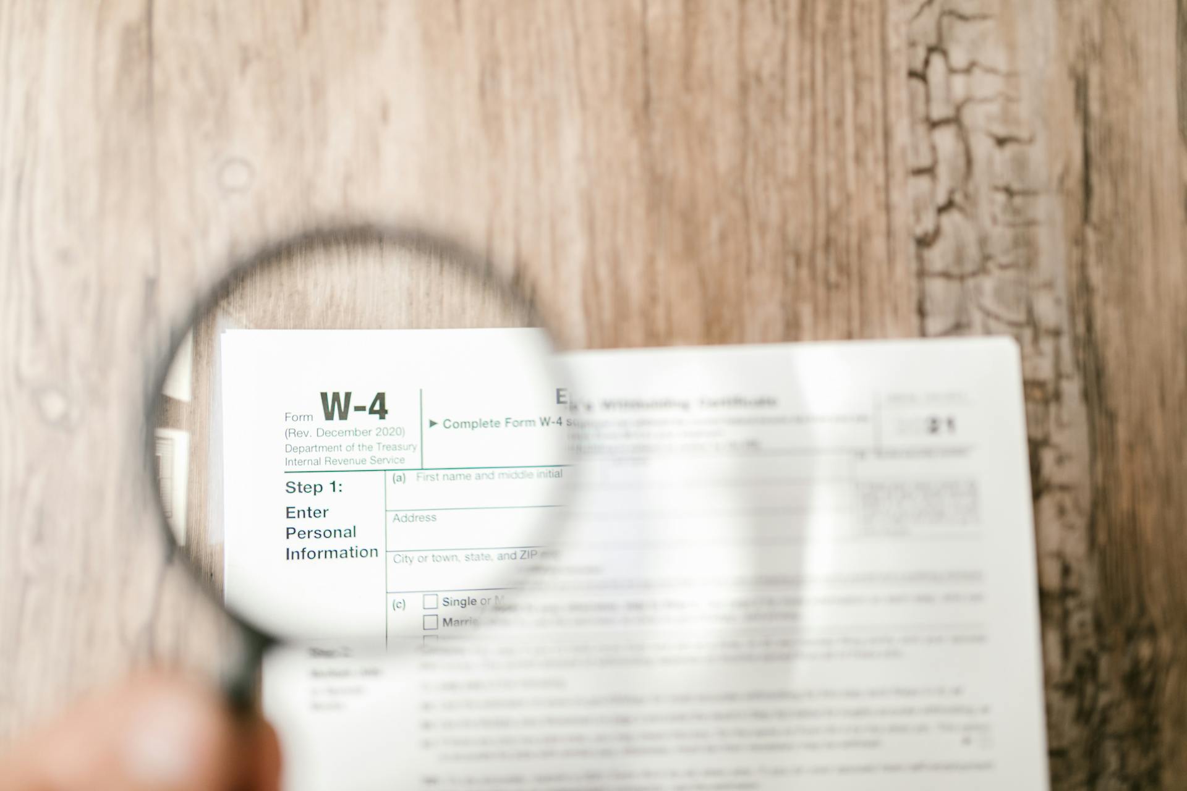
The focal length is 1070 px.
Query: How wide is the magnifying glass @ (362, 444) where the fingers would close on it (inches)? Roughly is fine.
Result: Maybe 3 inches.
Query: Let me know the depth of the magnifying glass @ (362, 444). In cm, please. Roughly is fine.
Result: The magnifying glass @ (362, 444) sits about 22 centimeters away.
